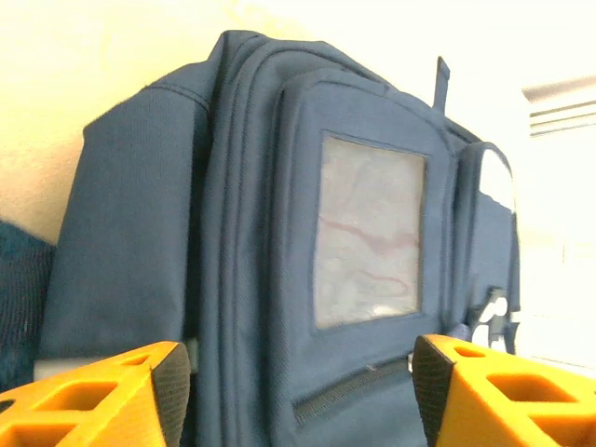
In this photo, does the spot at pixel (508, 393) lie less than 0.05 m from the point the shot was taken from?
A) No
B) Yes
A)
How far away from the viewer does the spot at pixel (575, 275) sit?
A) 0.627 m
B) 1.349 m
A)
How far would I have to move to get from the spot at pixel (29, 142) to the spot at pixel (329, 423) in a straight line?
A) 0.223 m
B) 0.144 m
B)
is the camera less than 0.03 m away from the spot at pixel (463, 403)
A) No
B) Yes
A)
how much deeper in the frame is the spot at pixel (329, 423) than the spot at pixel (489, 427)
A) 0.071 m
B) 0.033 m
A)
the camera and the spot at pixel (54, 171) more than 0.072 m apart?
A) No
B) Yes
B)
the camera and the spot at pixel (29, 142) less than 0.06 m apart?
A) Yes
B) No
B)
